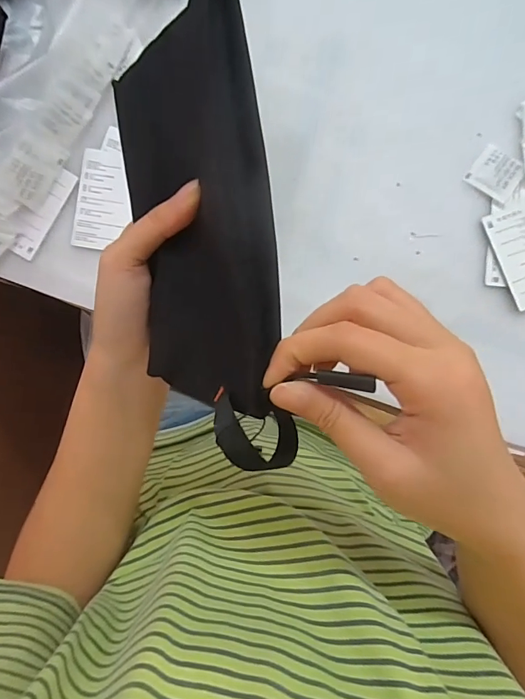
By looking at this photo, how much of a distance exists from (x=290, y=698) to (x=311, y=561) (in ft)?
0.24

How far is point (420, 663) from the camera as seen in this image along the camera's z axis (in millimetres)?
215

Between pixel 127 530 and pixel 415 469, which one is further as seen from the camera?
pixel 127 530

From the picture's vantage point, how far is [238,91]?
194mm

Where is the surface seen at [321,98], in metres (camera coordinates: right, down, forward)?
(0.052, -0.231, 0.417)

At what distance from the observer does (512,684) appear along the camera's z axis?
0.737 ft

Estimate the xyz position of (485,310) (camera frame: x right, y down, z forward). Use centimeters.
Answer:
(19.9, -3.4, 41.1)

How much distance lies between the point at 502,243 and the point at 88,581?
0.43 metres

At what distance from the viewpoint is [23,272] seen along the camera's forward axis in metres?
0.40

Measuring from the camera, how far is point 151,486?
14.29 inches

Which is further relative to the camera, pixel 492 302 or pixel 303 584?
pixel 492 302

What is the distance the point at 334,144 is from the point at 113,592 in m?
0.41

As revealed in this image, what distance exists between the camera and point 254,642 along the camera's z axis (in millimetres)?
213

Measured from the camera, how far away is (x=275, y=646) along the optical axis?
21.4 centimetres

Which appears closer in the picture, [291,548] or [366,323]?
[366,323]

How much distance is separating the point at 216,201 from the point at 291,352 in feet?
0.27

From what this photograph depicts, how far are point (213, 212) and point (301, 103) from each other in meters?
0.27

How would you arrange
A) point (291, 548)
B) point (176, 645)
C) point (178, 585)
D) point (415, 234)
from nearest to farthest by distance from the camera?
point (176, 645)
point (178, 585)
point (291, 548)
point (415, 234)

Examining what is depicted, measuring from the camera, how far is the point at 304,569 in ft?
0.83

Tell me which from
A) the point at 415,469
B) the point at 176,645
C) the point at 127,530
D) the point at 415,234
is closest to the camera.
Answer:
the point at 415,469

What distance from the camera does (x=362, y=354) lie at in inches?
6.85

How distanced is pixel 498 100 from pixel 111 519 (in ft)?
1.55

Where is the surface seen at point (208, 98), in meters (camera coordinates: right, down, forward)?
(-0.025, -0.113, 0.201)
